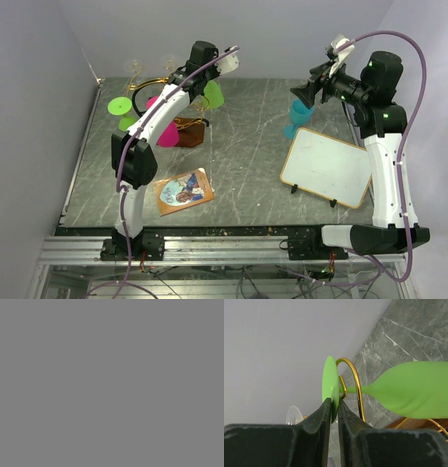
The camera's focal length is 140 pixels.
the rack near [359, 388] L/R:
right
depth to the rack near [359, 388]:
12.5 cm
